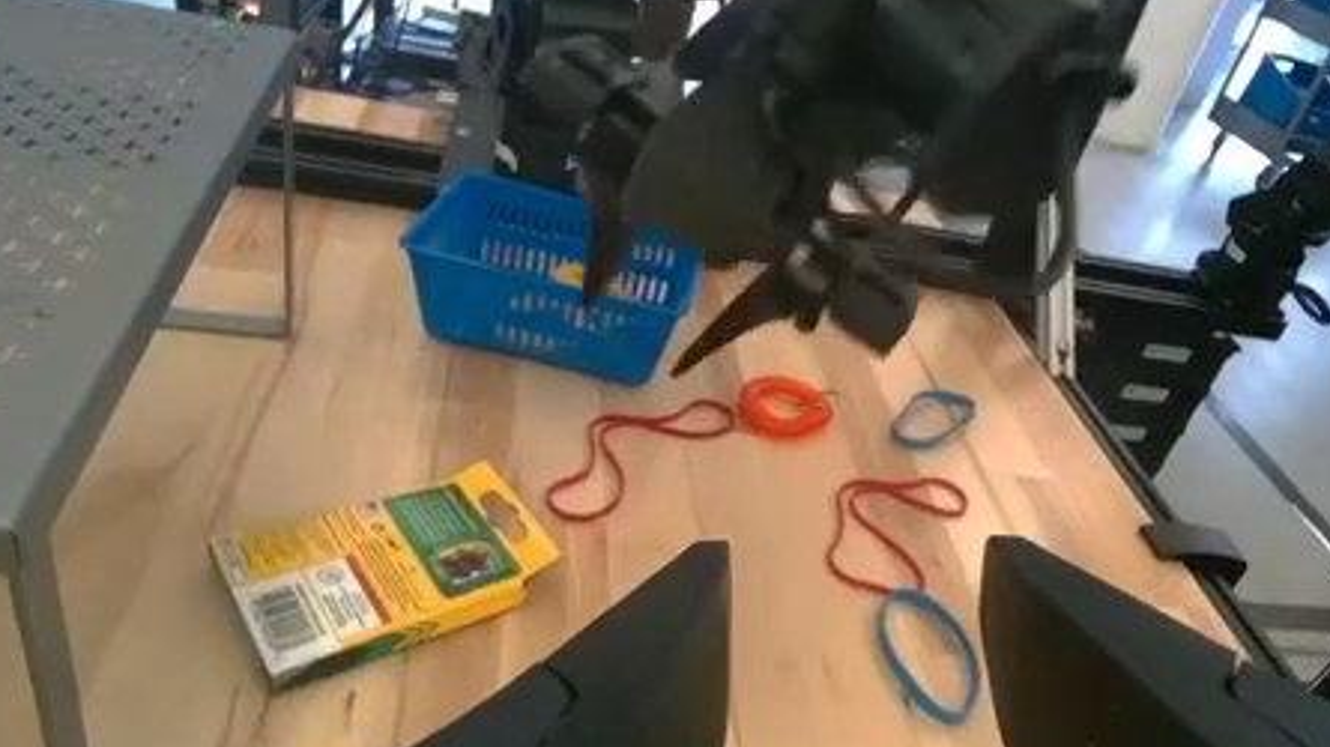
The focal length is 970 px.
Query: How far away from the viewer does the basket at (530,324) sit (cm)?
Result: 51.9 cm.
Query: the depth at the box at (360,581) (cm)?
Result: Looks like 36.7 cm.
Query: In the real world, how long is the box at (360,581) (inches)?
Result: It measures roughly 4.5 in.
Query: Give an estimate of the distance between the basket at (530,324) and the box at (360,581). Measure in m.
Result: I'd say 0.190 m.
